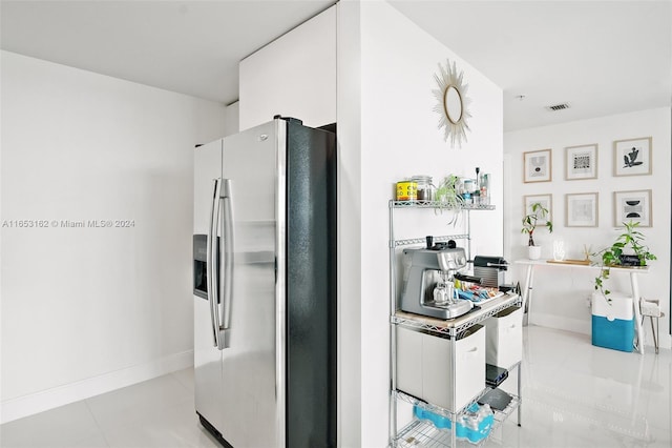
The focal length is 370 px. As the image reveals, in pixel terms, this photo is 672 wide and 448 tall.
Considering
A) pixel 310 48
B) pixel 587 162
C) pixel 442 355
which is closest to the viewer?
pixel 442 355

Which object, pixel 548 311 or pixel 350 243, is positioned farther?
pixel 548 311

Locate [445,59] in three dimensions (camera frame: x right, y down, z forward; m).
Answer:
(0.76, -1.14, 2.55)

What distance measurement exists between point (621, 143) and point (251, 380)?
182 inches

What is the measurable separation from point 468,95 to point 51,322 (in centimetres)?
357

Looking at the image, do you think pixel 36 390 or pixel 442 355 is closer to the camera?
pixel 442 355

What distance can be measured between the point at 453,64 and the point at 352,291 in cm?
180

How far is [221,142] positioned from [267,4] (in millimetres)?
800

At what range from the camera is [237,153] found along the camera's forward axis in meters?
1.99

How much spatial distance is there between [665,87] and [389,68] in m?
2.98

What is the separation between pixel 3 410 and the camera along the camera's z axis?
2518 millimetres

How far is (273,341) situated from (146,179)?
2218 mm

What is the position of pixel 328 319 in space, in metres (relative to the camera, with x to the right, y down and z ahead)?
(-0.04, 0.52, 2.03)

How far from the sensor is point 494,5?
2043 millimetres

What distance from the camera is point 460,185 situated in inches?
101

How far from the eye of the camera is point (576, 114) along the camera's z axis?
13.6ft

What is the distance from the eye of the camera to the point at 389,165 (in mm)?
2092

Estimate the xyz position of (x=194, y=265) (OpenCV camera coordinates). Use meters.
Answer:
(-0.90, 0.26, 2.33)

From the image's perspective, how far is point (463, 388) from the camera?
1866mm

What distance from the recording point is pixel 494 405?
7.65ft

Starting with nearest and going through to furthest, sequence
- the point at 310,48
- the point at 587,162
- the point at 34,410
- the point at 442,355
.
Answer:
the point at 442,355, the point at 310,48, the point at 34,410, the point at 587,162

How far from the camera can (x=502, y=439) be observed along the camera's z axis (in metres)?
2.29
